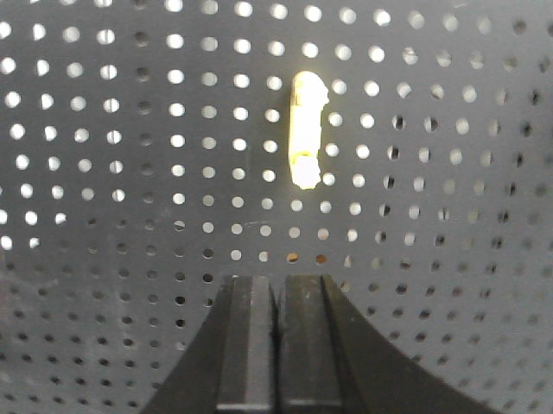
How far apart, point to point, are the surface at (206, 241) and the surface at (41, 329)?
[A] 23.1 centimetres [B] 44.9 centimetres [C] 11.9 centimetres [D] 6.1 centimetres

C

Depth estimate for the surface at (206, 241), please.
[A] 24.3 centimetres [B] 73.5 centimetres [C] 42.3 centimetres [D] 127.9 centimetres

A

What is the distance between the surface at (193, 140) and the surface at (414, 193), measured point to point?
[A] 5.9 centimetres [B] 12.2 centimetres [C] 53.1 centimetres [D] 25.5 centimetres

B

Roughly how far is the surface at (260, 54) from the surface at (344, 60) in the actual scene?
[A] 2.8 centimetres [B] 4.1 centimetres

B

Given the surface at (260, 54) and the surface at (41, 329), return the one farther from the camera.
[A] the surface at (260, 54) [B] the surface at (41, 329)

B

